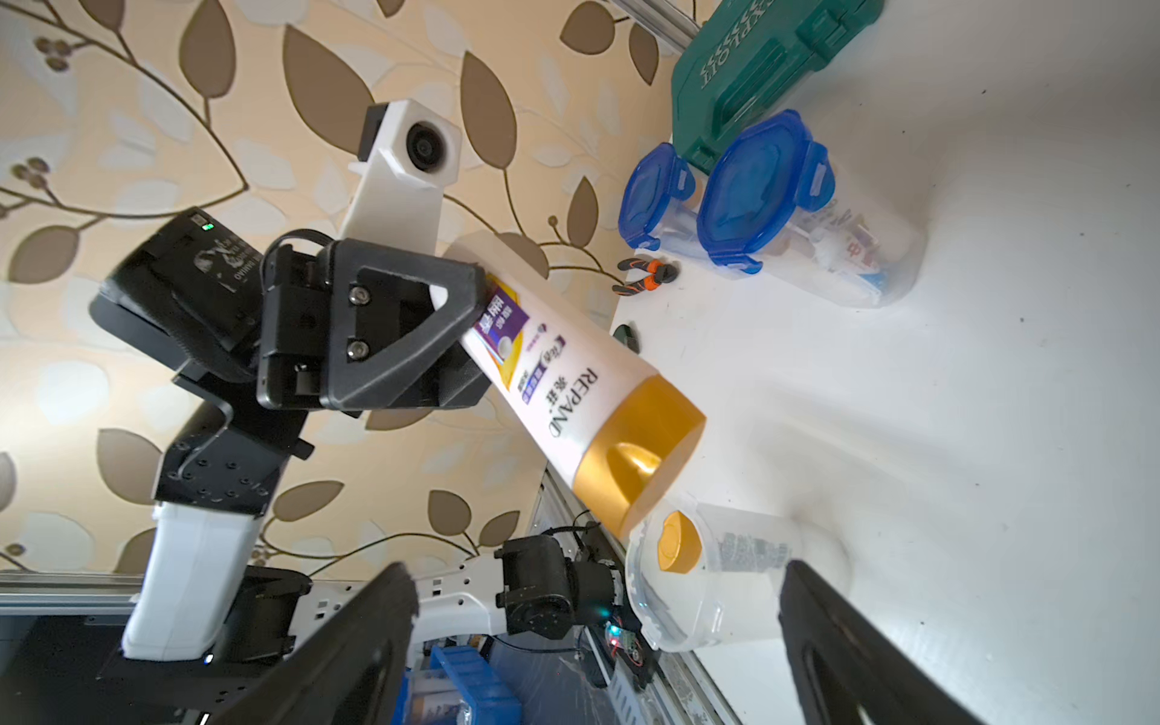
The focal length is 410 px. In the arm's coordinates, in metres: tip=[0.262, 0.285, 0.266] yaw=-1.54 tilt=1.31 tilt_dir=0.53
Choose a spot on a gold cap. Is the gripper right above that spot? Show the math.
Gold cap: pixel (638, 454)
Where the gripper would land: (1042, 608)
Error right in the image ≈ 0.002 m
Error up in the image ≈ 0.032 m
Image right, in the arm's axes = (cos(yaw), sin(yaw)) = (cos(-1.54), sin(-1.54)) = (0.031, -1.000)
Image up, in the arm's axes = (-sin(yaw), cos(yaw)) = (1.000, 0.031)
Move = error right · image right + error up · image up = 0.002 · (0.031, -1.000) + 0.032 · (1.000, 0.031) = (0.032, -0.001) m
Target = tip + move = (0.262, 0.285) + (0.032, -0.001) = (0.294, 0.284) m
Length of the move = √(0.032² + (-0.001)²) = 0.032 m
Lined up (within 0.02 m)? 0.032 ≥ 0.02, so no
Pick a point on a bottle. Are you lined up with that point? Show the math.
Bottle: pixel (614, 426)
Where the gripper would land: (1042, 608)
Error right in the image ≈ 0.000 m
Error up in the image ≈ 0.039 m
Image right, in the arm's axes = (cos(yaw), sin(yaw)) = (cos(-1.54), sin(-1.54)) = (0.031, -1.000)
Image up, in the arm's axes = (-sin(yaw), cos(yaw)) = (1.000, 0.031)
Move = error right · image right + error up · image up = 0.000 · (0.031, -1.000) + 0.039 · (1.000, 0.031) = (0.039, 0.001) m
Target = tip + move = (0.262, 0.285) + (0.039, 0.001) = (0.301, 0.286) m
Length of the move = √(0.039² + 0.001²) = 0.039 m
Lined up (within 0.02 m)? 0.039 ≥ 0.02, so no
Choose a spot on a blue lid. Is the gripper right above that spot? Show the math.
Blue lid: pixel (771, 177)
Where the gripper would land: (1042, 608)
Error right in the image ≈ 0.013 m (measured parallel to the ground, though from here the point appears left of the landing spot)
Error up in the image ≈ 0.198 m
Image right, in the arm's axes = (cos(yaw), sin(yaw)) = (cos(-1.54), sin(-1.54)) = (0.031, -1.000)
Image up, in the arm's axes = (-sin(yaw), cos(yaw)) = (1.000, 0.031)
Move = error right · image right + error up · image up = 0.013 · (0.031, -1.000) + 0.198 · (1.000, 0.031) = (0.198, -0.007) m
Target = tip + move = (0.262, 0.285) + (0.198, -0.007) = (0.460, 0.278) m
Length of the move = √(0.198² + (-0.007)²) = 0.198 m
Lined up (within 0.02 m)? 0.198 ≥ 0.02, so no
